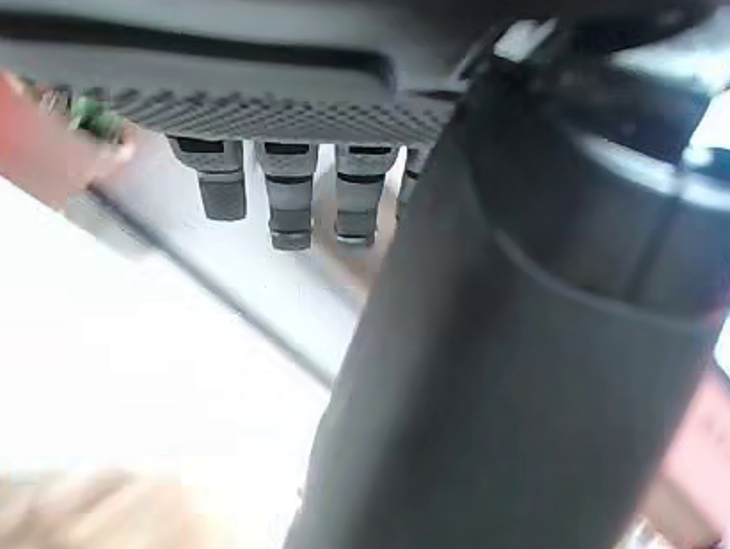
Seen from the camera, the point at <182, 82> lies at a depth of 0.073 m.
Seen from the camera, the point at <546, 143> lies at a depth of 0.069 m.
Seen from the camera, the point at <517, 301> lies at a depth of 0.076 m.
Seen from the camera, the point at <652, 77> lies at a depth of 0.066 m.
